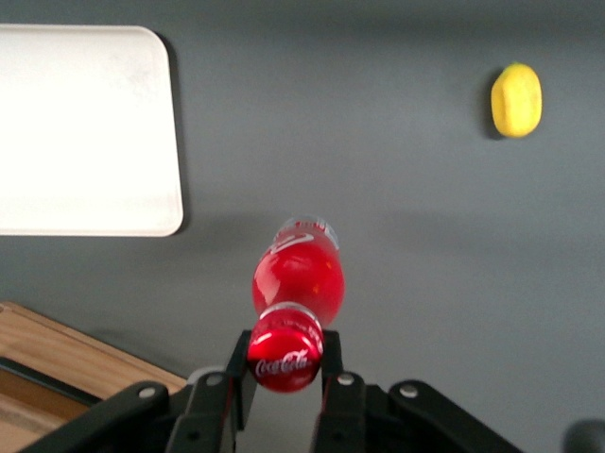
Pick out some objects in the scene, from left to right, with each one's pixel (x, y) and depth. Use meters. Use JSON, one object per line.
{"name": "brown wooden box", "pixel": [28, 411], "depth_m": 0.409}
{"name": "white tray", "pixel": [88, 147], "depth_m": 0.477}
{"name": "yellow lemon", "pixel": [516, 93], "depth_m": 0.419}

